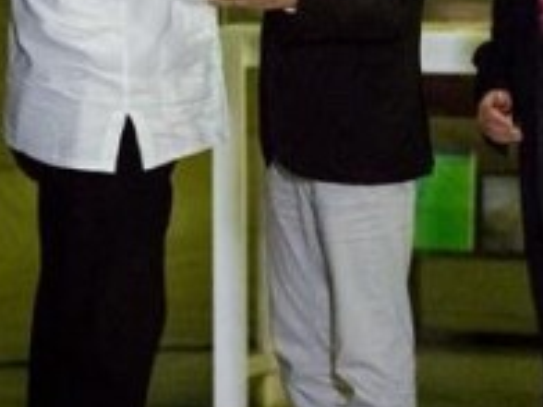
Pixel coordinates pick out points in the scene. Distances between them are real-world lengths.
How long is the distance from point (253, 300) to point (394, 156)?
9.56ft

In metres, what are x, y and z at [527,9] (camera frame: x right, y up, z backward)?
(0.45, 0.34, -6.63)

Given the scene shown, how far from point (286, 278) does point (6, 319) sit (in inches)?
152

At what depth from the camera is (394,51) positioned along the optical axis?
21.9 ft

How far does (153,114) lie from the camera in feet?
21.3

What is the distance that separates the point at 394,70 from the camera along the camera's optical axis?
6688 millimetres

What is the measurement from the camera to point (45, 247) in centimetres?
661

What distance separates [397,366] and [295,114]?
494mm

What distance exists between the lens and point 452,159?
982 cm

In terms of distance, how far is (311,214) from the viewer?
6.79 m

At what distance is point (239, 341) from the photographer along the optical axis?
8.76 m

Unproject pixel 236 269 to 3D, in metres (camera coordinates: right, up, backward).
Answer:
(-0.08, -0.15, -8.69)

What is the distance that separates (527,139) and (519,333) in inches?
144

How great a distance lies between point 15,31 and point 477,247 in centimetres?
342

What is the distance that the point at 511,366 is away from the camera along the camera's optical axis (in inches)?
382

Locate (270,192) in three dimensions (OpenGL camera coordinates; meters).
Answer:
(0.00, 0.02, -6.93)

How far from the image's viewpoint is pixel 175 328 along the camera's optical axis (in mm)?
10577

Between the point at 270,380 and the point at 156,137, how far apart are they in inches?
103
